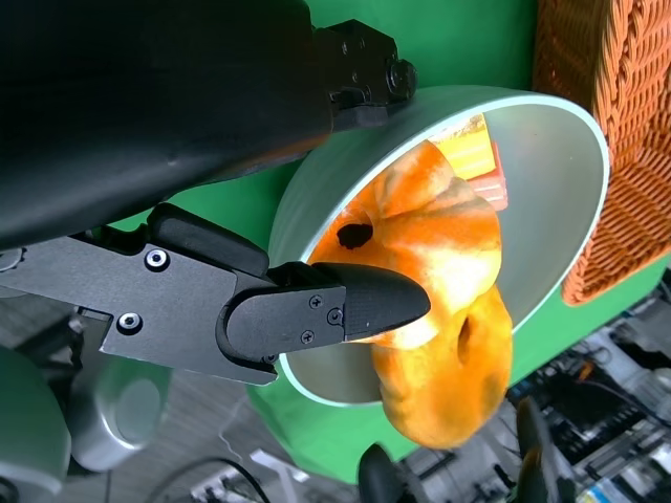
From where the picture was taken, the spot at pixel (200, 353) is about 10.8 cm away.
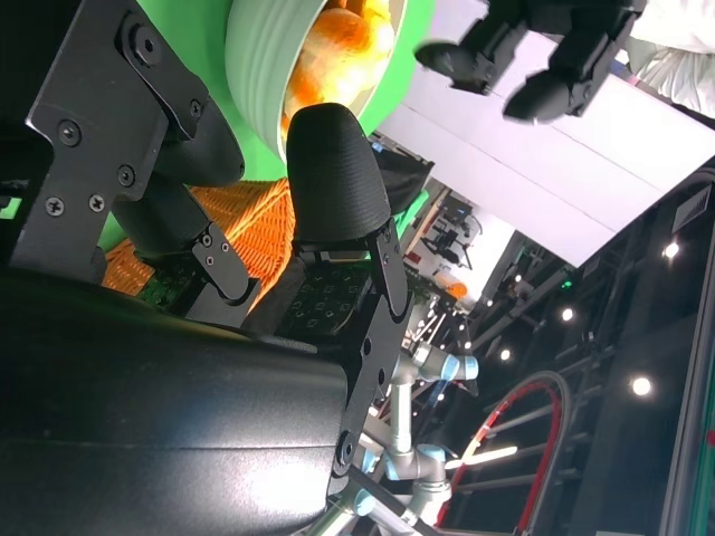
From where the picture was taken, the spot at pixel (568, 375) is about 485.4 cm away.
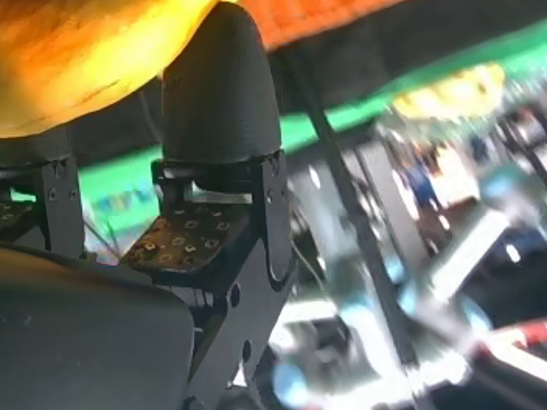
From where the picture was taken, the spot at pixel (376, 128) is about 108.4 cm away.
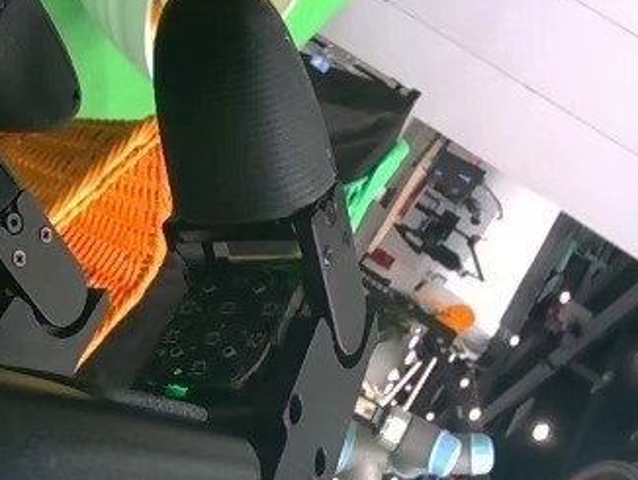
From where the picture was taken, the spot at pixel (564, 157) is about 293.0 cm away.
